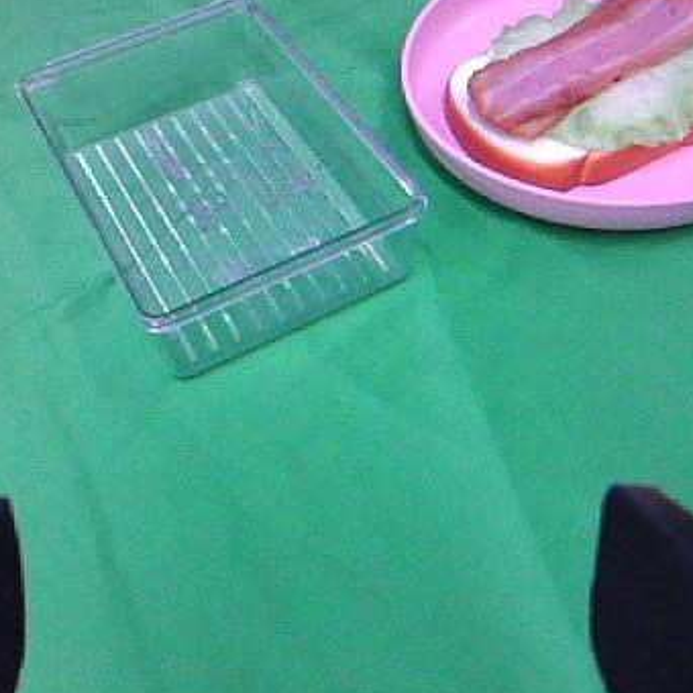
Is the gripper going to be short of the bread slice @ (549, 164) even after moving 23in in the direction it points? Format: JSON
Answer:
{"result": false}
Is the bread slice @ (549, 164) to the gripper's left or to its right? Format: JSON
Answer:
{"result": "right"}
